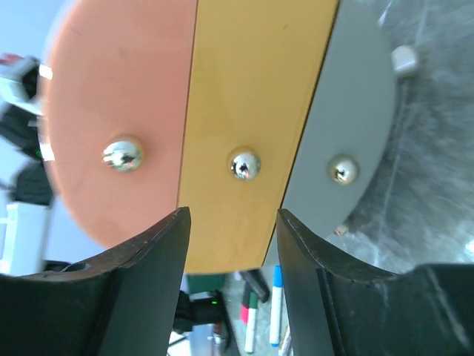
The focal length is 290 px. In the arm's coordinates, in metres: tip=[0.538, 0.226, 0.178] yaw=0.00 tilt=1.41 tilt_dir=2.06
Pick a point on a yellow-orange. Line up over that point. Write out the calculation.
Yellow-orange: pixel (252, 112)
Where the gripper would land: (448, 217)
Error right in the image: about -0.019 m
Error up in the image: about 0.064 m
Image right, in the arm's axes = (cos(yaw), sin(yaw)) = (cos(0.00), sin(0.00)) = (1.000, 0.000)
Image up, in the arm's axes = (-sin(yaw), cos(yaw)) = (0.000, 1.000)
Move = error right * image right + error up * image up = -0.019 * (1.000, 0.000) + 0.064 * (0.000, 1.000) = (-0.019, 0.064) m
Target = tip + move = (0.538, 0.226) + (-0.019, 0.064) = (0.519, 0.290) m
Length of the move = sqrt((-0.019)^2 + 0.064^2) = 0.067 m
Lined up before moving (within 0.02 m)? 0.067 >= 0.02, so no
